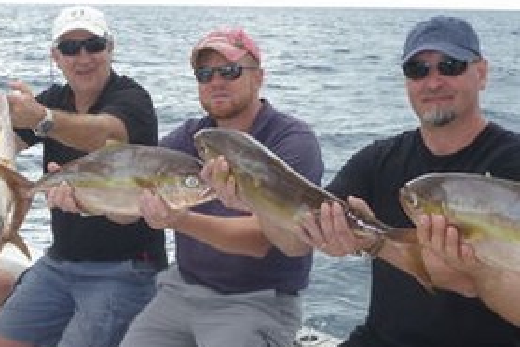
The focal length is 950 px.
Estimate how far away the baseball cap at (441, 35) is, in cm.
208.0
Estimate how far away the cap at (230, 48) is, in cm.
252.0
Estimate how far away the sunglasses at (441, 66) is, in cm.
207.0
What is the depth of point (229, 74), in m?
2.48
